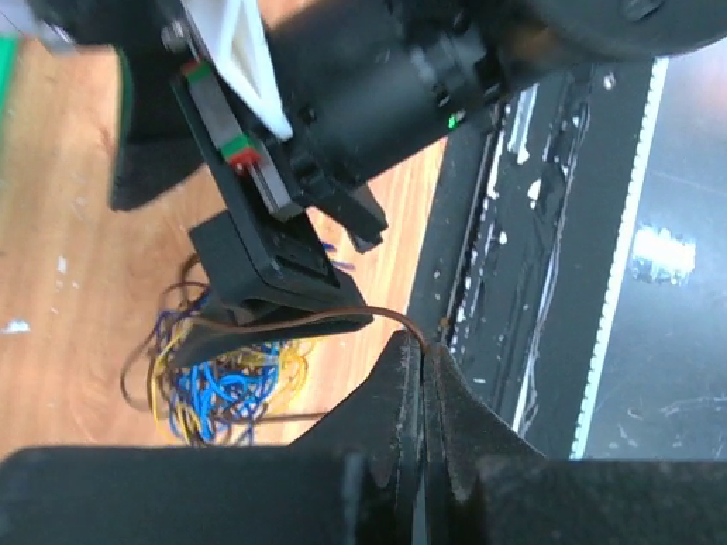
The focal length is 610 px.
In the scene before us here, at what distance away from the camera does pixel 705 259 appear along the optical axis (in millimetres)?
482

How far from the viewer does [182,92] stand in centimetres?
15.5

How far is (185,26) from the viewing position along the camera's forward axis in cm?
12.5

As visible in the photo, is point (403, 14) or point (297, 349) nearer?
point (403, 14)

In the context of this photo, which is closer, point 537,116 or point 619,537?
point 619,537

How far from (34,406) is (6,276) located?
7.6 centimetres

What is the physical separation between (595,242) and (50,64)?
1.248 ft

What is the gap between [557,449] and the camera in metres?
0.451

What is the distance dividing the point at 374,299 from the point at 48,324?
194 millimetres

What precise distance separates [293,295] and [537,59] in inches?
3.39

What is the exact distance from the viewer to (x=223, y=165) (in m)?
0.151

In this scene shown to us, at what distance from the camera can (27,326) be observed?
364 mm

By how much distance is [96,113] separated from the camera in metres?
0.369

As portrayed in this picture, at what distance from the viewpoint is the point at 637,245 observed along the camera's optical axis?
464 millimetres

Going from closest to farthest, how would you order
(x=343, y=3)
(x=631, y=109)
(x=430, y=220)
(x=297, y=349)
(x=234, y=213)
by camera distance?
(x=234, y=213)
(x=343, y=3)
(x=297, y=349)
(x=430, y=220)
(x=631, y=109)

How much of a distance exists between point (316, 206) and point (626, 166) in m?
0.364

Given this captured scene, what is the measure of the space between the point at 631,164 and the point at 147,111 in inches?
14.85

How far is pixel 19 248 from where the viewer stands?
362 millimetres

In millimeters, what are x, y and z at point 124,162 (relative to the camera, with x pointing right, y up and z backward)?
(-91, 42, -242)

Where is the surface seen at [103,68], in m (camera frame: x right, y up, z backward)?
(-0.150, 0.119, -0.369)

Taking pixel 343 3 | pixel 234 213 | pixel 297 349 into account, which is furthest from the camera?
pixel 297 349

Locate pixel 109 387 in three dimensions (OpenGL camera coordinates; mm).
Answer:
(-150, -69, -376)
